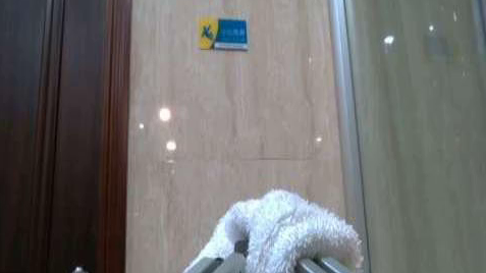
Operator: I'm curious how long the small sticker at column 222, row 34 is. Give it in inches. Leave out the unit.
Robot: 4.3
